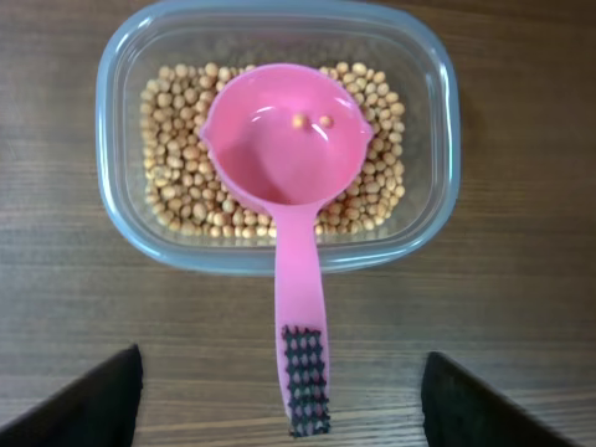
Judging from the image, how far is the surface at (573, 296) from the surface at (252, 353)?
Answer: 22.3 cm
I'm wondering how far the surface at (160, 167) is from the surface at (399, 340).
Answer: 18.1 cm
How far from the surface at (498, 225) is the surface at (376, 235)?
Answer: 12.0 cm
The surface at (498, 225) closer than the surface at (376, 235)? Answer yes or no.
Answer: No
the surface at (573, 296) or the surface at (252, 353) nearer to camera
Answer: The surface at (252, 353)
